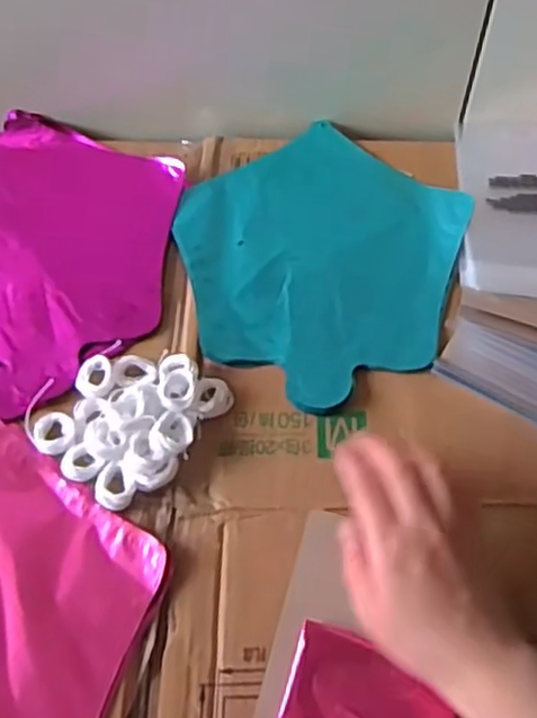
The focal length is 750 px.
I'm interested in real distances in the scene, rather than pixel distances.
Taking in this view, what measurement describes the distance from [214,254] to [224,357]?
91 mm

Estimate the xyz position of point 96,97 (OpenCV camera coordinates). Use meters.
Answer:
(-0.152, -0.231, 0.644)

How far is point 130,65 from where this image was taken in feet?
2.074

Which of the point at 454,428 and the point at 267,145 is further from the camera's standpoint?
the point at 267,145

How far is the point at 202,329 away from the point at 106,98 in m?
0.248

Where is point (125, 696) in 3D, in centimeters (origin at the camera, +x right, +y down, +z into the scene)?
(-7.5, 17.7, 44.6)

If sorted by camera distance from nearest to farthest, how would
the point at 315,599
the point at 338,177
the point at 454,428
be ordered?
the point at 315,599 → the point at 454,428 → the point at 338,177

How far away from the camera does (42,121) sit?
2.121 ft

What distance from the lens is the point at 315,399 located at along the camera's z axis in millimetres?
517

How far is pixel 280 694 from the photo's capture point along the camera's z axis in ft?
1.444

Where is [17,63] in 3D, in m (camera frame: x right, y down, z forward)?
(-0.214, -0.252, 0.622)

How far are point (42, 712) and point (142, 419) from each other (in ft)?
0.524

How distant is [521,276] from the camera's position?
0.557 meters

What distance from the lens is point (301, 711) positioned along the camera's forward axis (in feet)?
1.435

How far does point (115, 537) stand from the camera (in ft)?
1.560

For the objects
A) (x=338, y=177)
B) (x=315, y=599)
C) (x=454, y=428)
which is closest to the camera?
(x=315, y=599)

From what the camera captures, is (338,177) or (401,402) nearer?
(401,402)

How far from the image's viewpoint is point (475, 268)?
558 millimetres

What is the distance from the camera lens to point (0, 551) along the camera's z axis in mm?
476

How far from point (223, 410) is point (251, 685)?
0.160 metres

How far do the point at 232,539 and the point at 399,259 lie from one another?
24.1cm

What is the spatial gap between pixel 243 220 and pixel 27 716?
34.8 centimetres

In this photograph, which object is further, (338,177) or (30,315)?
(338,177)
